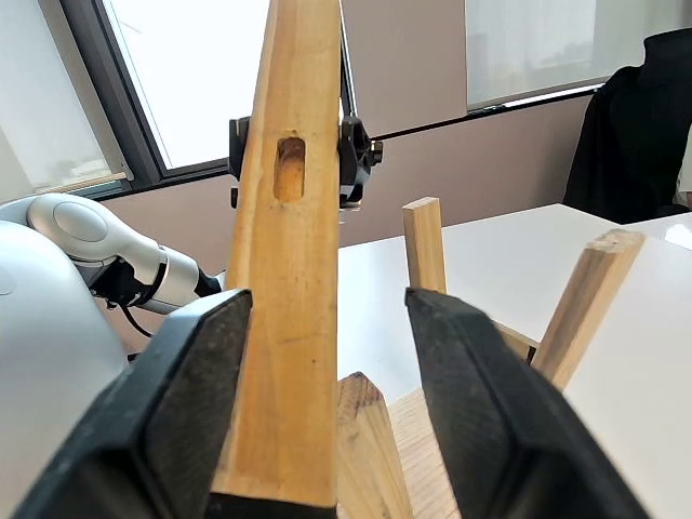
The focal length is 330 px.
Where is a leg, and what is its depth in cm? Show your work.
Pixel: (285, 270)
Opposite edges: (231, 258), (338, 260)
Size in the image = √((338 - 231)² + (260 - 258)²) = 107 px
Physical size ≈ 4.0 cm
Depth = focal length × physical size / size in the image = 330 × 4.0 / 107 = 12.3 cm
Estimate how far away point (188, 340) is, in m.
0.07
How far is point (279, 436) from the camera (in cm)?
9.7
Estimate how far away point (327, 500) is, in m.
0.09
